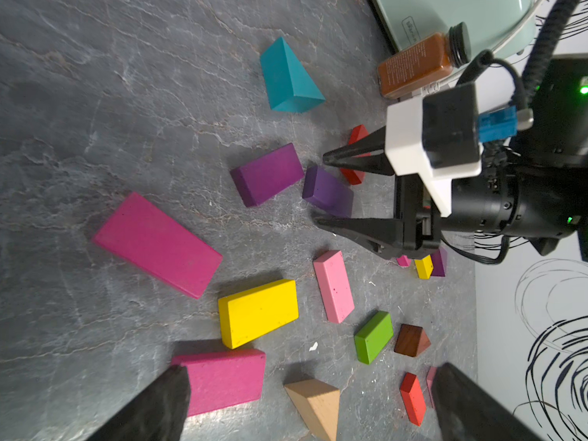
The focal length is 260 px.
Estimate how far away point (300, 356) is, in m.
0.230
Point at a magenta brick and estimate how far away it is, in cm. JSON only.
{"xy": [220, 379], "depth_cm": 16.2}
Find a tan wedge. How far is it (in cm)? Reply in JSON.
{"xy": [317, 408], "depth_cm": 20.1}
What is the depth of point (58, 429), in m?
0.119
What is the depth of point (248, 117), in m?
0.206
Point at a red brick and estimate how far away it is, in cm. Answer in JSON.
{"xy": [356, 177], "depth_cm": 29.1}
